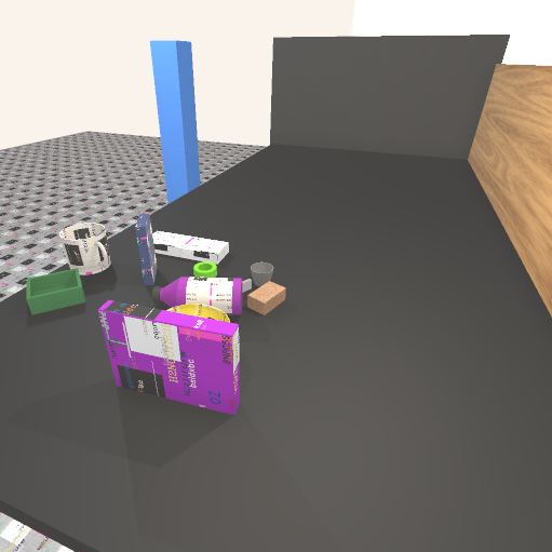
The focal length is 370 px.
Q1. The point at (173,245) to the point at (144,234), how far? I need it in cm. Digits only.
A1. 16.4

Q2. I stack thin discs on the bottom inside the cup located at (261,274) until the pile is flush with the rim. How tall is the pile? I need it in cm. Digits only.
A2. 3.1

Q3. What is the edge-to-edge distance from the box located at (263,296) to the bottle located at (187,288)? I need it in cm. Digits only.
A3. 1.1

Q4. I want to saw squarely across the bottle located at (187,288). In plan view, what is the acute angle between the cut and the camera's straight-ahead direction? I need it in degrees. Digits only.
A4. 1

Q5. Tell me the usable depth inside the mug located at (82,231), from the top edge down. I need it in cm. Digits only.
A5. 8.2

